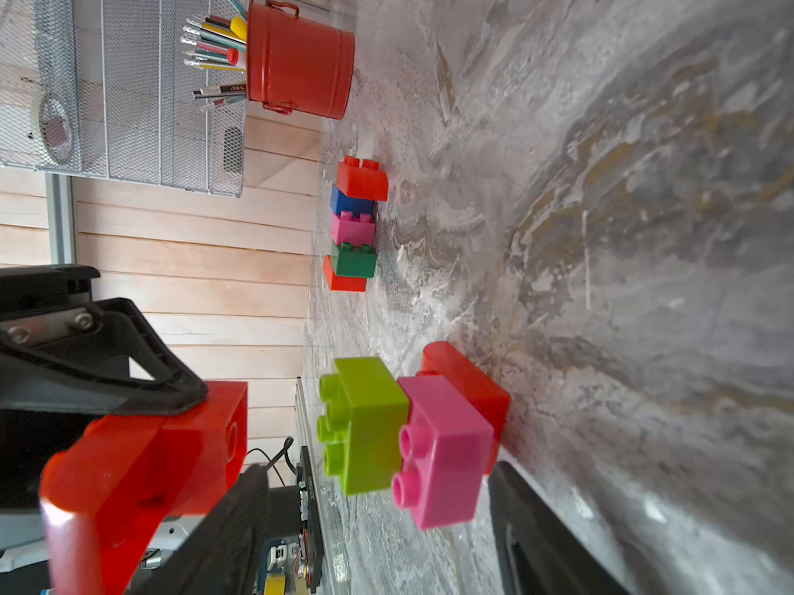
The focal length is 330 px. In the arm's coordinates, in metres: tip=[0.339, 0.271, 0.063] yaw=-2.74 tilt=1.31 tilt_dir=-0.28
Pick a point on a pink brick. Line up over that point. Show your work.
Pink brick: pixel (444, 435)
Where the gripper would land: (421, 479)
Offset right in the image ≈ 0.010 m
Offset up in the image ≈ 0.013 m
Image right, in the arm's axes = (cos(yaw), sin(yaw)) = (cos(-2.74), sin(-2.74)) = (-0.920, -0.391)
Image up, in the arm's axes = (-sin(yaw), cos(yaw)) = (0.391, -0.920)
Move = offset right * image right + offset up * image up = 0.010 * (-0.920, -0.391) + 0.013 * (0.391, -0.920) = (-0.004, -0.016) m
New position = tip + move = (0.339, 0.271) + (-0.004, -0.016) = (0.335, 0.255) m
Length of the move = sqrt((-0.004)^2 + (-0.016)^2) = 0.016 m
Lined up before moving (within 0.02 m)? 0.016 < 0.02, so yes
